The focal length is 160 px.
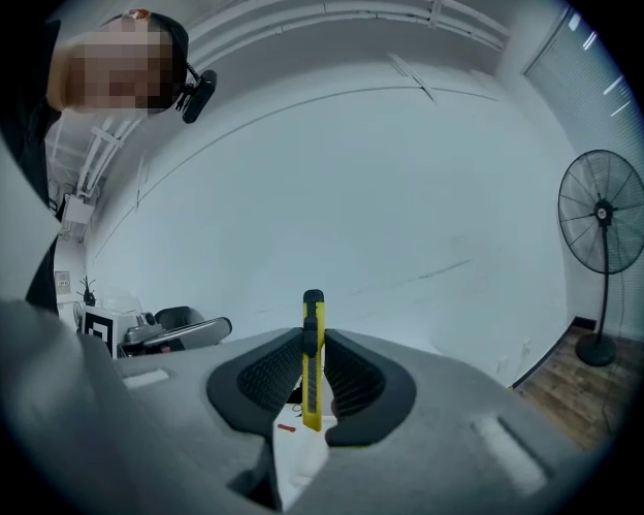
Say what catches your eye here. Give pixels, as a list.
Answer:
- knife [313, 312]

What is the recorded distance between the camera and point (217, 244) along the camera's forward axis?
2.286 feet

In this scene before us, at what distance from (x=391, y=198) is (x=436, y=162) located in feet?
0.983

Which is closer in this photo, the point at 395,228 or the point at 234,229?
the point at 395,228

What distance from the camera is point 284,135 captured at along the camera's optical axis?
648mm

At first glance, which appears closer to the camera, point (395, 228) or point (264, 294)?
point (395, 228)

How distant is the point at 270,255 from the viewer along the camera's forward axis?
0.657m

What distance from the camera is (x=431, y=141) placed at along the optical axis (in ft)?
1.794

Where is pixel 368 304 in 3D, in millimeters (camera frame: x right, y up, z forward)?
(188, -190, 600)

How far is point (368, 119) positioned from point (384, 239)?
1.973ft

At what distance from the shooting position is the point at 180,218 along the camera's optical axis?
0.738 m

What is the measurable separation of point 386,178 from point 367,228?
0.235 meters

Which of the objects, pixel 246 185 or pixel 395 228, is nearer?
pixel 395 228

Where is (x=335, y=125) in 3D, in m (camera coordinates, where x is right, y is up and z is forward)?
(0.073, 0.636, 0.613)

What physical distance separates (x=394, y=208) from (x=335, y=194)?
0.811ft

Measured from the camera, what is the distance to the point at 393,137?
0.575m

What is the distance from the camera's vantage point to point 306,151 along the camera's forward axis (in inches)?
24.93

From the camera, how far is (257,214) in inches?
26.19
